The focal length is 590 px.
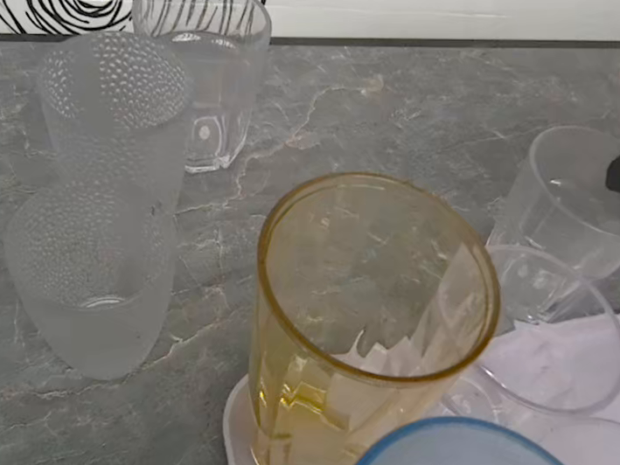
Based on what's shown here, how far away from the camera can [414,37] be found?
61.5cm

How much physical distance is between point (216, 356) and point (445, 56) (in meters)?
0.366

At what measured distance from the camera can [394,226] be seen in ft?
0.756

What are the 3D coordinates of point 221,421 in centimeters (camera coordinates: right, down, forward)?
(-4.7, 9.5, 30.2)

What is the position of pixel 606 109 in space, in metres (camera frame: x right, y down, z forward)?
(0.270, -0.102, 0.560)

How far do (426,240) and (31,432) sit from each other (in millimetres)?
208

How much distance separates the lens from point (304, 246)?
0.223 meters

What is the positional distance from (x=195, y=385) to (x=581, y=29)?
569 mm

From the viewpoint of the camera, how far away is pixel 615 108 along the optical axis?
0.562 metres

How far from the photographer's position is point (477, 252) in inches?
8.28

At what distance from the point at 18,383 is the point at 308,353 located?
0.197 m

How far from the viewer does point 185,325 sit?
33.4cm

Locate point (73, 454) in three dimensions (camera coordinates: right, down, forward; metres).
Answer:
(-0.116, 0.103, 0.275)

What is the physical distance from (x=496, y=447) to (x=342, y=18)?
1.577ft

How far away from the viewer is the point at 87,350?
28.7cm

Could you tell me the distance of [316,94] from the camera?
49.0 centimetres

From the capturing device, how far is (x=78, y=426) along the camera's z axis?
28.4cm
